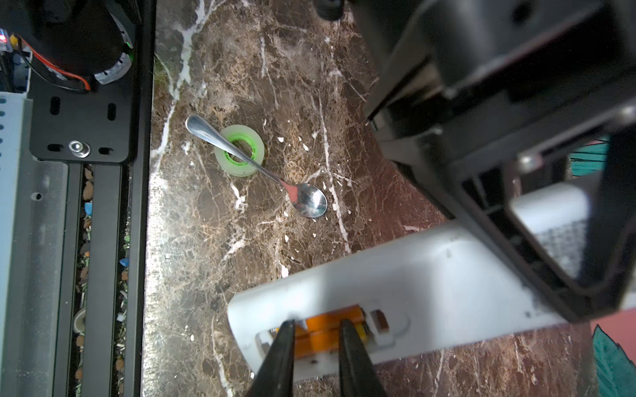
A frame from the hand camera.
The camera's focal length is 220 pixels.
- If a robot asked for the item further left, in the camera's view, chose wrongly, which did it take, the pale translucent tape roll or the remote control?
(A) the remote control
(B) the pale translucent tape roll
- A
- Tallying items from right to left across the image, does the pale translucent tape roll get tallied before the remote control?
(A) no
(B) yes
- A
- If the image is revealed gradually from the bottom up, which of the pale translucent tape roll or the remote control appears last?
(A) the remote control
(B) the pale translucent tape roll
- B
- If a printer prints this photo starting from its bottom edge, which of the pale translucent tape roll or the batteries gets printed first?
(A) the pale translucent tape roll
(B) the batteries
- B
- Using a depth slice that isolates whichever of the shiny metal teaspoon and the remote control is nearer, would the slice contain the remote control?
(A) no
(B) yes
- B
